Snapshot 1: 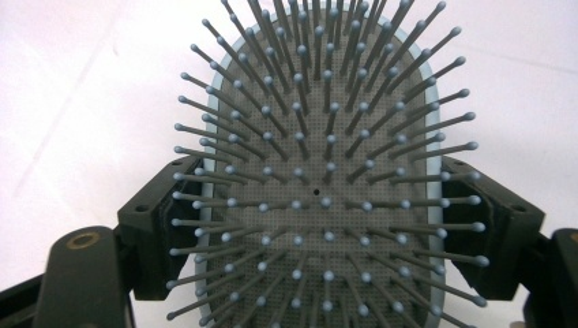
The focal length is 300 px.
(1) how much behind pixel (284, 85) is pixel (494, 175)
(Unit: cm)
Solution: 6 cm
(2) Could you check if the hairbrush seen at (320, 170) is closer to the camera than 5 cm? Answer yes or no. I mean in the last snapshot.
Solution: no
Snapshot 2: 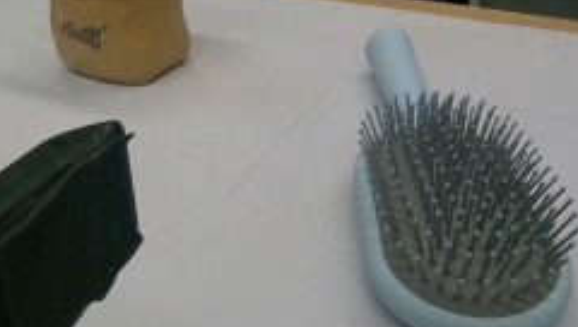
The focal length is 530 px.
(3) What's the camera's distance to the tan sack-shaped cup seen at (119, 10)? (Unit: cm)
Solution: 31 cm
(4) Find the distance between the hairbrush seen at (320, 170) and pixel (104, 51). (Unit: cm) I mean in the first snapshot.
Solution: 15 cm
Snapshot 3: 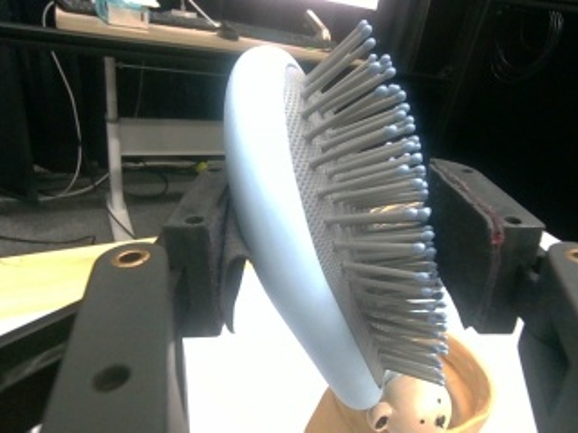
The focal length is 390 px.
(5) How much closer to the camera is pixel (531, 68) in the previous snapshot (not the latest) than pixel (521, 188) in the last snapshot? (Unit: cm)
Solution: 94 cm
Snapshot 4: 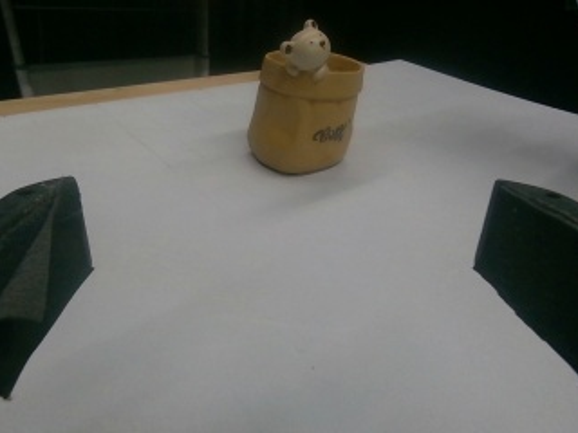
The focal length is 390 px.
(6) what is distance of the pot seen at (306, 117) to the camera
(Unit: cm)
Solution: 28 cm
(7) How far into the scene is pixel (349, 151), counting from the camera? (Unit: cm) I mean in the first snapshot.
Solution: 8 cm
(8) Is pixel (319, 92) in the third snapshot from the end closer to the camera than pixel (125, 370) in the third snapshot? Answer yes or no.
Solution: no
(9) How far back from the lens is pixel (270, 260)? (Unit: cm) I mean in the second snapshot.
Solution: 21 cm
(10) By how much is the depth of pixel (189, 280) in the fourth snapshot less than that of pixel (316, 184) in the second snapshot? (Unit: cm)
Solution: 5 cm
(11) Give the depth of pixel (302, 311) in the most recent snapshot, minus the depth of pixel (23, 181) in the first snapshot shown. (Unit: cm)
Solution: 6 cm
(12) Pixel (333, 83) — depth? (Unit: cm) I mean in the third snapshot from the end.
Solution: 33 cm
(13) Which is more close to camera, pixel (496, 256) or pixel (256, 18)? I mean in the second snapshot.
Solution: pixel (496, 256)
